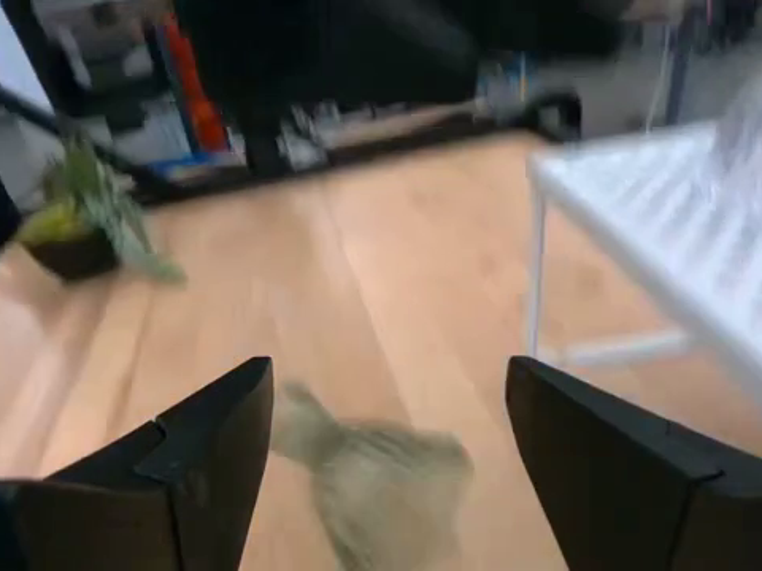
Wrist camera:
Relative to the hand, does the white patterned platform fall on the left or right?
Answer: right
